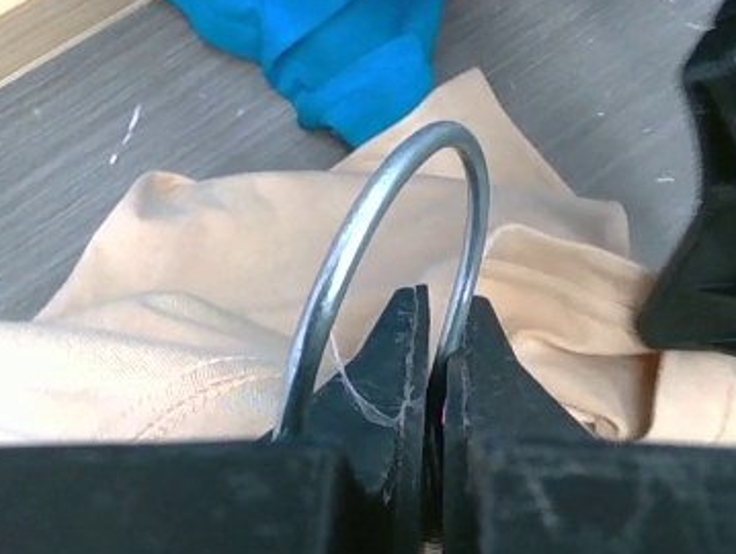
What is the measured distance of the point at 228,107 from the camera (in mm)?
455

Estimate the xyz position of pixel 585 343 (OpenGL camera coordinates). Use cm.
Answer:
(7.5, -2.3, -27.3)

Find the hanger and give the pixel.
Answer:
(374, 208)

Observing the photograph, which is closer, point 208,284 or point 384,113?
point 208,284

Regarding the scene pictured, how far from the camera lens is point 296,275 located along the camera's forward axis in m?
0.34

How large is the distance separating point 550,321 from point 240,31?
0.25 m

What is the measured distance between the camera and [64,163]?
0.46 meters

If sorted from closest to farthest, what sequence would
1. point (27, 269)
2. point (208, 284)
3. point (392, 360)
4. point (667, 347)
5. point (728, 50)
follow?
1. point (392, 360)
2. point (728, 50)
3. point (667, 347)
4. point (208, 284)
5. point (27, 269)

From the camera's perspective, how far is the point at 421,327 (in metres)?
0.12

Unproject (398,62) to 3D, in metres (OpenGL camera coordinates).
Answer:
(0.016, 0.108, -0.400)

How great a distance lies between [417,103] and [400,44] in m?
0.03

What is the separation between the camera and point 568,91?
0.43 metres

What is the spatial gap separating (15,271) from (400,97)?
0.23 meters

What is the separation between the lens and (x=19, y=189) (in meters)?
0.46

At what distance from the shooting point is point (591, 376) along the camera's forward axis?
0.27 m

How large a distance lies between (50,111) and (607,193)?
1.034 feet

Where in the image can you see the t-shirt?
(179, 310)

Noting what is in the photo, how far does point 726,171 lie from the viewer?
186mm

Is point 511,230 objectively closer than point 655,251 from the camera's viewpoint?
Yes
